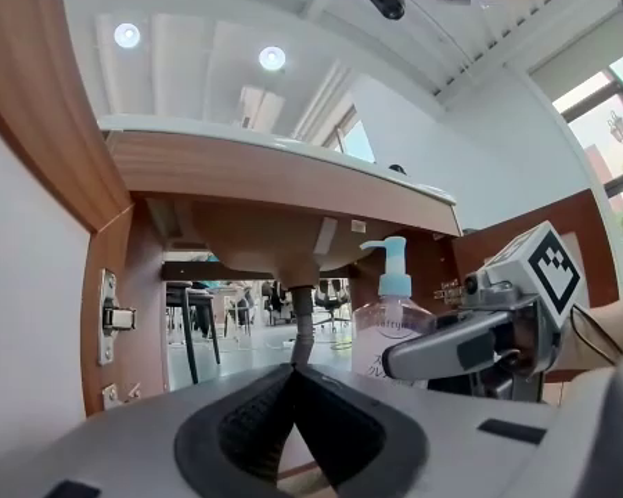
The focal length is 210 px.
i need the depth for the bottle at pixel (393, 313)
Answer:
That's 6.2 in.
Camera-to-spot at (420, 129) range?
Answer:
Looks like 100.1 in.
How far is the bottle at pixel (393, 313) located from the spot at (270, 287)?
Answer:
Just about 224.9 in.
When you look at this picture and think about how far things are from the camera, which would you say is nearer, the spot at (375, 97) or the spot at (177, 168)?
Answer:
That's the spot at (177, 168).
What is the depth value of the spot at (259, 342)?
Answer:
The depth is 80.2 in.
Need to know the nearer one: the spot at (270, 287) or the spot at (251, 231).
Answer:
Should be the spot at (251, 231).
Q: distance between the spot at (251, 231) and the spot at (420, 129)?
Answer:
Around 125.4 in.
